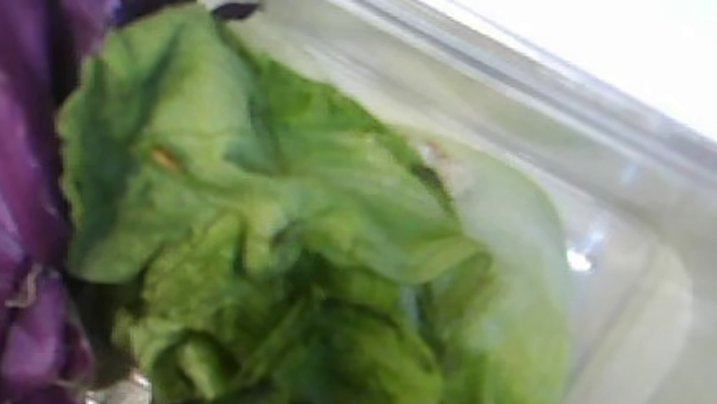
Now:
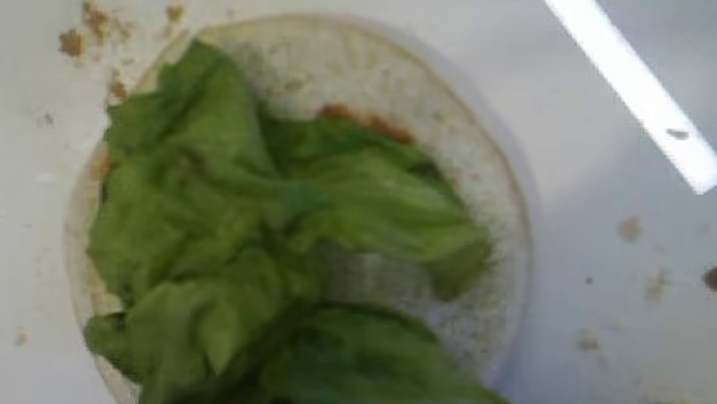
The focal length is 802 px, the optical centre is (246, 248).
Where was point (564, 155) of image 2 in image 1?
out of view
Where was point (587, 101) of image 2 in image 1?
out of view
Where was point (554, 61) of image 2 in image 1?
out of view
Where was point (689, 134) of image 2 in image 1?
out of view
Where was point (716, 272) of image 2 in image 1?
out of view
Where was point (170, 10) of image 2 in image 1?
out of view
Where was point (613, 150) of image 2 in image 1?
out of view
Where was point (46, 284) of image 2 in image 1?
out of view
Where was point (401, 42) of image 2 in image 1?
out of view
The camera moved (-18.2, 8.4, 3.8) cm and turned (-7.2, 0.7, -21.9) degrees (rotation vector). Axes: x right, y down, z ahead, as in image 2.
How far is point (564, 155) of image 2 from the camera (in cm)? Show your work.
Match in image 1: out of view, so can't triangulate
Depth ≈ 15.0 cm
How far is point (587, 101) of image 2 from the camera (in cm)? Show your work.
Match in image 1: out of view, so can't triangulate
Depth ≈ 14.7 cm
